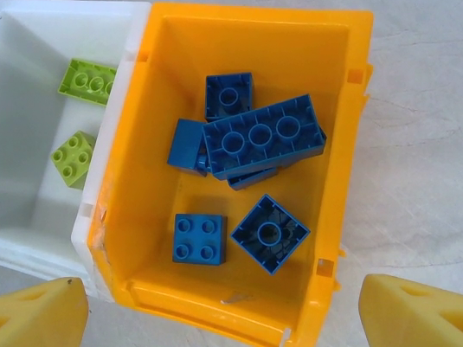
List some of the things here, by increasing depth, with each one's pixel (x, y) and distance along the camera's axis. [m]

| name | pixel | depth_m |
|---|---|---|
| blue toy brick | [268, 233] | 0.190 |
| blue toy brick | [284, 133] | 0.195 |
| blue toy brick | [241, 182] | 0.215 |
| blue toy brick | [198, 239] | 0.218 |
| blue toy brick | [187, 153] | 0.218 |
| blue toy brick | [227, 95] | 0.232 |
| green toy brick | [72, 159] | 0.258 |
| green toy brick | [87, 81] | 0.275 |

